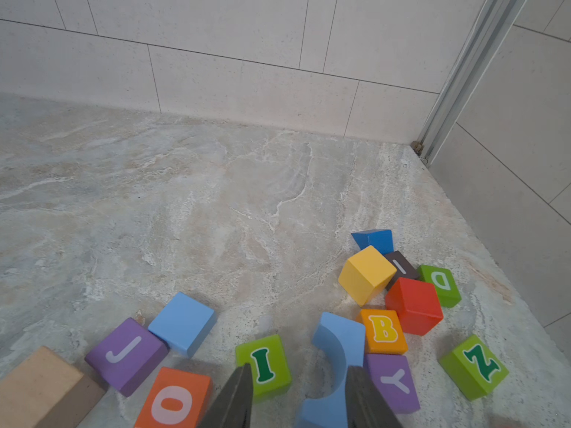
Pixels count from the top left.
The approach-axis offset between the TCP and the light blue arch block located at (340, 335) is 0.052 m.
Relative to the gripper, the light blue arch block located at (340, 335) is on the right.
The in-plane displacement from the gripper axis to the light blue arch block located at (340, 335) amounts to 0.026 m right and 0.035 m down.
